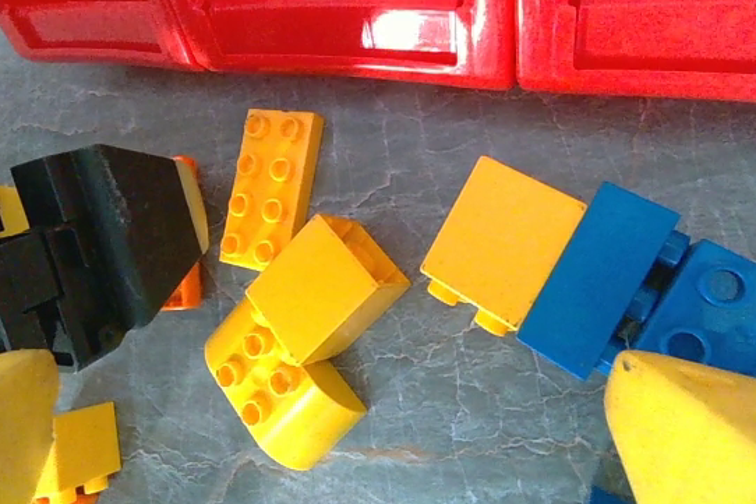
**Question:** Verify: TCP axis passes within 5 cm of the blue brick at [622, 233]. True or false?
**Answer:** False

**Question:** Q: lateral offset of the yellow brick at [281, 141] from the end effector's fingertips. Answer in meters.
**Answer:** 0.021 m to the left

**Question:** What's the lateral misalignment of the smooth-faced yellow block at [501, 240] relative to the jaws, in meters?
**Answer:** 0.046 m to the right

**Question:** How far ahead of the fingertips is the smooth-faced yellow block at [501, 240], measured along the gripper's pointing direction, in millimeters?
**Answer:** Roughly 58 mm

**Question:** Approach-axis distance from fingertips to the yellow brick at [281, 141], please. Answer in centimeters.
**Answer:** Roughly 13.0 cm

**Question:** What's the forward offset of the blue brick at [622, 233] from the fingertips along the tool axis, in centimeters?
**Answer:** Roughly 4.8 cm

